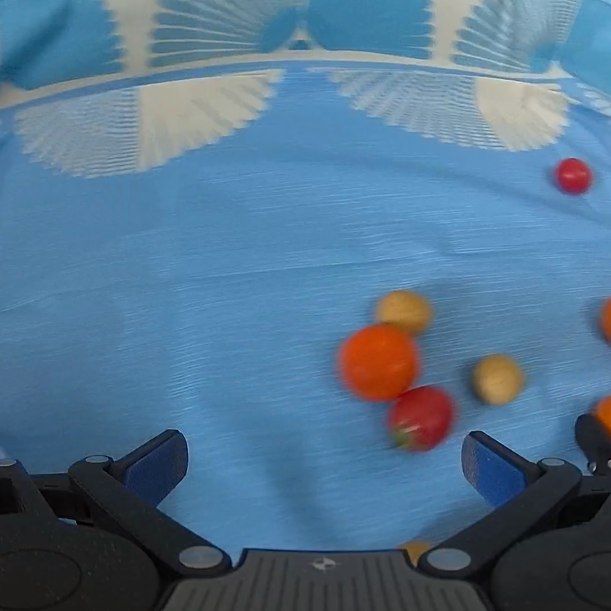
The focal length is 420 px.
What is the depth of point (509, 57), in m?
0.35
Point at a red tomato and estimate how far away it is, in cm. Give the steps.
Position in the image: (422, 415)
Edge pixels: (393, 437), (450, 398)
Size in pixels = √((450 − 393)² + (437 − 398)²) = 69 px
Physical size ≈ 3.2 cm
Depth = focal length × physical size ÷ size in pixels = 420 × 3.2 ÷ 69 = 19.5 cm
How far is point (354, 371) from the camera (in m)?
0.19
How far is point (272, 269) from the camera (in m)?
0.24
